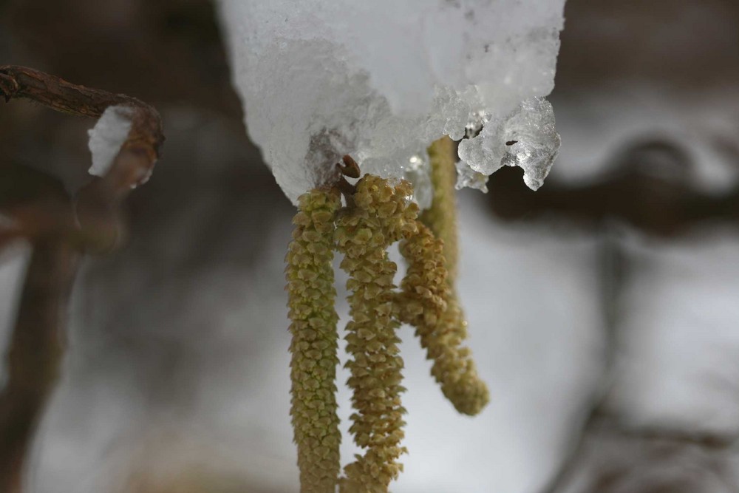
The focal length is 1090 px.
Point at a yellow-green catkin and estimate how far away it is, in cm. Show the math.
Location: (440, 290)
Opposite edges: (429, 148), (460, 412)
Apparent size = sqrt((460 - 429)^2 + (412 - 148)^2) = 266 px
Physical size: about 3.4 cm
Depth = focal length * physical size / apparent size = 1090 * 3.4 / 266 = 13.9 cm
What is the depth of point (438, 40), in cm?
11.6
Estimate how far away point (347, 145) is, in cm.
12.6
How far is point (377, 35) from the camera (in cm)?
12.0
